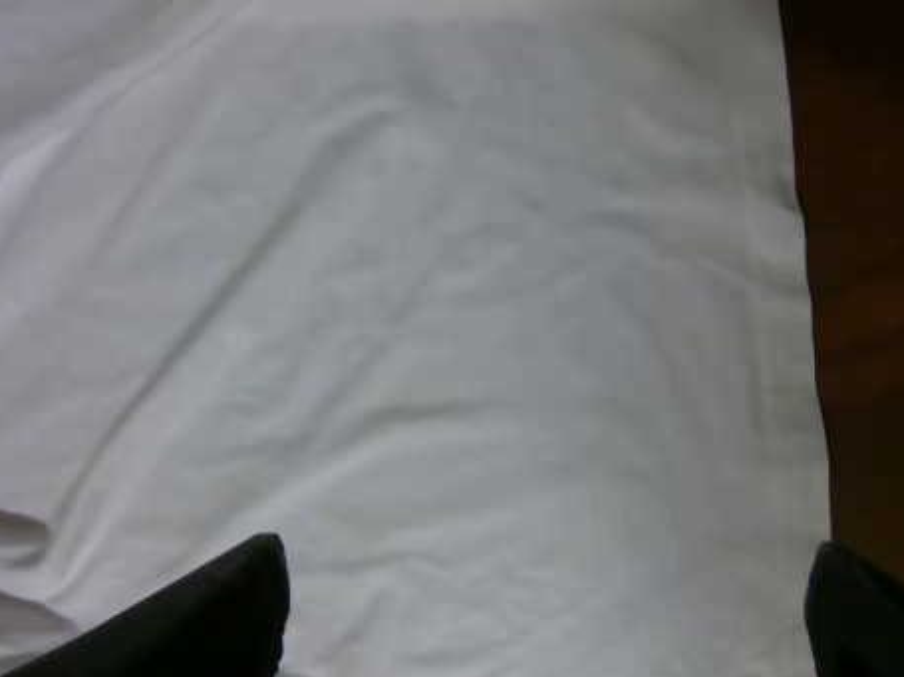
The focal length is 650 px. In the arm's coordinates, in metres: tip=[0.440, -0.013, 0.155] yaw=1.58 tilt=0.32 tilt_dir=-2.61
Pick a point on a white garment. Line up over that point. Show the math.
White garment: pixel (362, 251)
Spot straight below the gripper: (619, 381)
Error right in the image ≈ -0.106 m
Error up in the image ≈ 0.050 m
Image right, in the arm's axes = (cos(yaw), sin(yaw)) = (cos(1.58), sin(1.58)) = (-0.009, 1.000)
Image up, in the arm's axes = (-sin(yaw), cos(yaw)) = (-1.000, -0.009)
Move = error right · image right + error up · image up = -0.106 · (-0.009, 1.000) + 0.050 · (-1.000, -0.009) = (-0.049, -0.106) m
New position = tip + move = (0.440, -0.013) + (-0.049, -0.106) = (0.391, -0.119) m
Distance to move = √((-0.049)² + (-0.106)²) = 0.117 m
Lined up already (within 0.02 m)? 0.117 ≥ 0.02, so no
